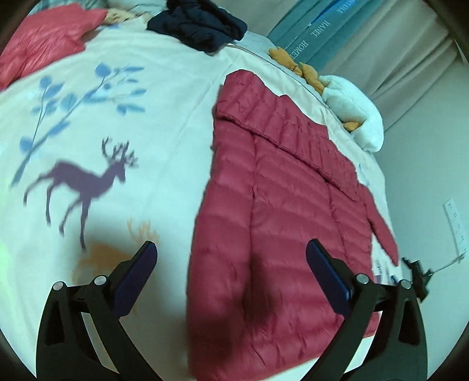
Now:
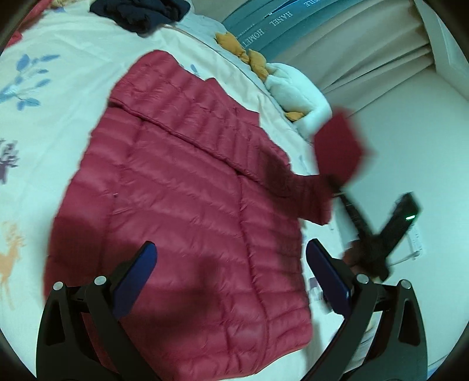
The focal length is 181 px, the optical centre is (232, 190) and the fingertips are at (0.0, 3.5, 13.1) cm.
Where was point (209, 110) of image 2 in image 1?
[297, 126]
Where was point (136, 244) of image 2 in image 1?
[277, 238]
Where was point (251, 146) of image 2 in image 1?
[331, 157]
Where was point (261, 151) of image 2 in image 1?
[337, 162]
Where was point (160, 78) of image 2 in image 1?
[257, 97]
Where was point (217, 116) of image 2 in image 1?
[304, 131]
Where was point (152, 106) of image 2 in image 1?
[258, 122]
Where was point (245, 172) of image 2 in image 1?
[331, 180]
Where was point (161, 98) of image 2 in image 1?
[262, 115]
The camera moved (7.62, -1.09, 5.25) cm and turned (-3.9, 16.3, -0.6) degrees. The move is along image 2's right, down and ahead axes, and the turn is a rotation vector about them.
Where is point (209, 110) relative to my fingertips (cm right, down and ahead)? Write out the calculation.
Match in image 1: (297, 126)
Lens distortion: too large to triangulate
Estimated depth ≈ 29.1 cm
Right of the camera ≈ -4.1 cm
Down from the camera ≈ -13.8 cm
Offset = (right, down, depth) − fingertips = (-4.1, -13.8, 29.1) − (0.0, 3.5, 13.1) = (-4.1, -17.3, 16.0) cm
Between the fingers? no
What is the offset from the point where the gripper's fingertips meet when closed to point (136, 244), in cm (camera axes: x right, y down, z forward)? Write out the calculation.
Match in image 1: (277, 238)
Lens distortion: too large to triangulate
Estimated depth ≈ 13.0 cm
Right of the camera ≈ -7.9 cm
Down from the camera ≈ 4.5 cm
Offset = (right, down, depth) − fingertips = (-7.9, 4.5, 13.0) − (0.0, 3.5, 13.1) = (-7.9, 1.0, -0.1) cm
Between the fingers? no
